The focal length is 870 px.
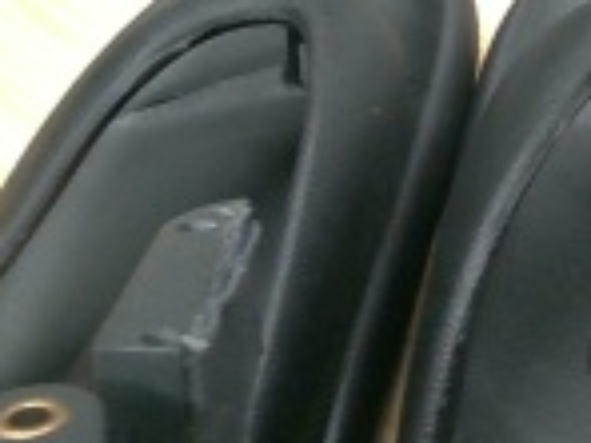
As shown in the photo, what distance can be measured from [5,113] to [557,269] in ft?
0.595

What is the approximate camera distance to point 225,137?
214 mm

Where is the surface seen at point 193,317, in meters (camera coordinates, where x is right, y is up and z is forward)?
(-0.009, -0.008, 0.076)

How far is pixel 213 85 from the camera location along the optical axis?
0.747 ft

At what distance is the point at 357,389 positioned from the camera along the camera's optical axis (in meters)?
0.159

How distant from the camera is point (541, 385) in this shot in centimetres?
16.8

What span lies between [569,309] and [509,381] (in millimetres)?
20

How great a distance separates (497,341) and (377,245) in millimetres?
35

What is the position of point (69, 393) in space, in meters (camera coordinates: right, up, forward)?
(-0.019, -0.014, 0.073)

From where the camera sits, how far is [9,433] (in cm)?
6.9

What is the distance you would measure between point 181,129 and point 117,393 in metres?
0.153

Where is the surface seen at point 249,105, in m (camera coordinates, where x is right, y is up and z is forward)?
(-0.011, 0.029, 0.219)

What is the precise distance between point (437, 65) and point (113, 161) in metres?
0.083

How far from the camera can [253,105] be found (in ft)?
0.719

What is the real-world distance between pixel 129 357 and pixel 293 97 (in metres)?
0.151

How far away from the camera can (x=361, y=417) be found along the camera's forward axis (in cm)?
16.0

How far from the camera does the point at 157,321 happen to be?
0.250ft

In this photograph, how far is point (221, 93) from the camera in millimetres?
225
